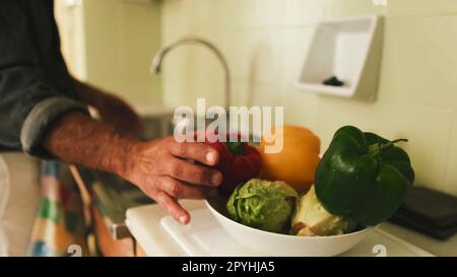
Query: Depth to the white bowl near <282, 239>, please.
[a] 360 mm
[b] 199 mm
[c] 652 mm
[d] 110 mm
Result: c
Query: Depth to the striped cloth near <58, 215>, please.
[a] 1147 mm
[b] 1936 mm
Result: a
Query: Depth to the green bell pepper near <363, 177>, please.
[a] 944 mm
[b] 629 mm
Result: b
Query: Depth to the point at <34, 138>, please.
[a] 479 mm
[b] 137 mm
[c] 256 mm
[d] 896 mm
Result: d
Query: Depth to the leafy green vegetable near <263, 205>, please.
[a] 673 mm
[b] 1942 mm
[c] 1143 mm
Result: a
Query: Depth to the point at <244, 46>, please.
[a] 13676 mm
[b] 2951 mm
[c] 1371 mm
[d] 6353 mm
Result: c
